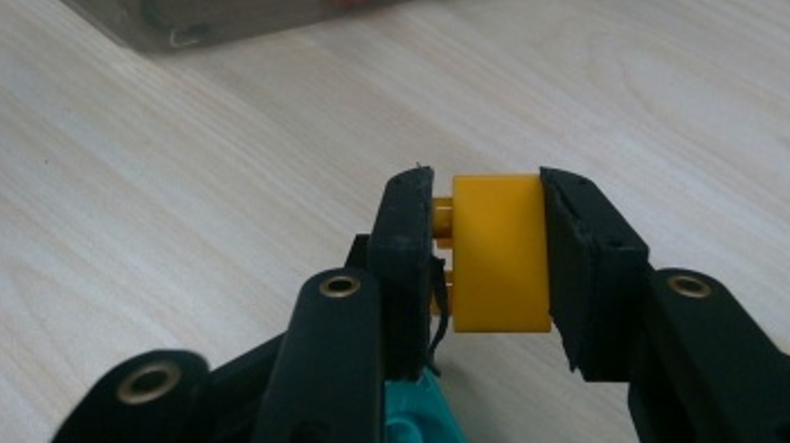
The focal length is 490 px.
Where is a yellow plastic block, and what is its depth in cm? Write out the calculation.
Pixel: (500, 268)
Edges: (501, 176), (501, 331)
Apparent size = 331 - 176 = 155 px
Real size ≈ 3.0 cm
Depth = focal length · real size / apparent size = 490 · 3.0 / 155 = 9.5 cm
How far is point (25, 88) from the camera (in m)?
0.188
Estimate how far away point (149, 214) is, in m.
0.170
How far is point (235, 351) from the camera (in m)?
0.154
